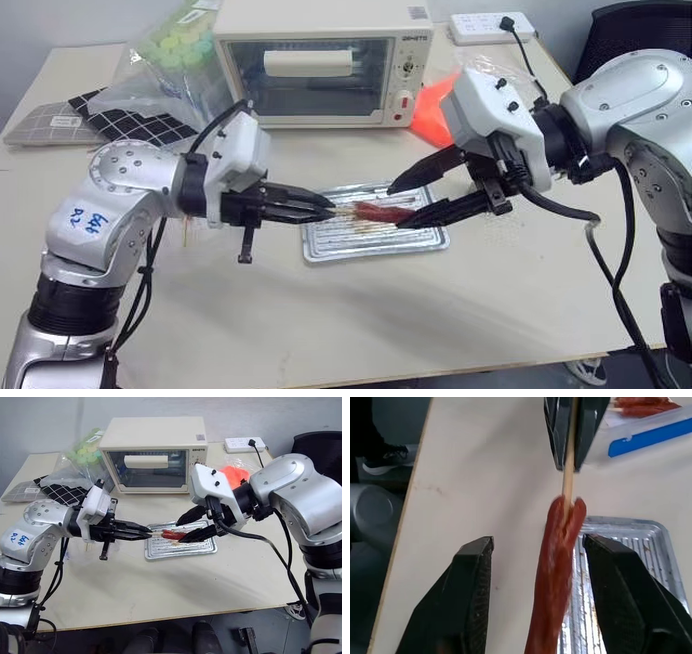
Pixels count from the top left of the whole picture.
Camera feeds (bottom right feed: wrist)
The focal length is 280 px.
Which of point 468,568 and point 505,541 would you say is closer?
point 468,568

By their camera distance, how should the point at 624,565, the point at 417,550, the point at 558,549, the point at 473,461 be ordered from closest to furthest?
the point at 624,565 → the point at 558,549 → the point at 417,550 → the point at 473,461

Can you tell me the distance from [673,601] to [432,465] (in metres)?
0.309

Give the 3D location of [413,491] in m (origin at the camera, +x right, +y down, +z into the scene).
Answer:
(-0.120, -0.038, 0.308)

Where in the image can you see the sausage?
(554, 583)

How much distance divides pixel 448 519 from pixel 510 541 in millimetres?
71

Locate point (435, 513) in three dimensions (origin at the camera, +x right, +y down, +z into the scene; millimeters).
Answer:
(-93, -13, 299)

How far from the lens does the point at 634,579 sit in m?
0.067

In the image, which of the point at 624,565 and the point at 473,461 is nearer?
the point at 624,565

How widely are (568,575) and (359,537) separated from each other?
42.7 cm

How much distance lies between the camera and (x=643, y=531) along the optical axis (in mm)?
300

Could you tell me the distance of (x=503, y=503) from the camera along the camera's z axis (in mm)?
308

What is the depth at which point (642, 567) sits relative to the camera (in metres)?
0.071

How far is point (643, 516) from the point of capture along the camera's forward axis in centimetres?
31.1

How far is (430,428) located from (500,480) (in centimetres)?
11.7

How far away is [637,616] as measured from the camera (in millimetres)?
60

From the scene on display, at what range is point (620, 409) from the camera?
362 millimetres

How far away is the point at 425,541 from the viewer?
286 millimetres

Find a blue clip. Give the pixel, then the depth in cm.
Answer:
(663,435), 31.0 cm
